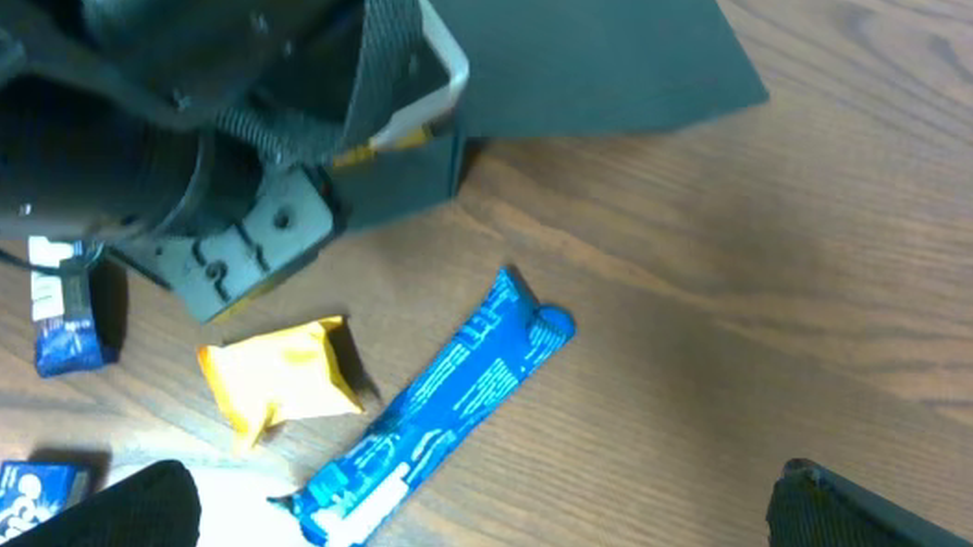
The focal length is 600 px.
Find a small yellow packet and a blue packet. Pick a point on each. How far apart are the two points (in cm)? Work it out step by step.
Small yellow packet: at (272, 374), depth ≈ 32.3 cm
Blue packet: at (515, 331), depth ≈ 32.9 cm
Offset in the image plane ≈ 13.3 cm
Depth offset = 32.9 − 32.3 = 0.6 cm
Total distance = √(offset in the image plane² + depth offset²) = √(13.3² + 0.6²) = 13.3 cm
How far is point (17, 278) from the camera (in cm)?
35.2
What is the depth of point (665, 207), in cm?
39.7
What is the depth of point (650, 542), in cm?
34.1
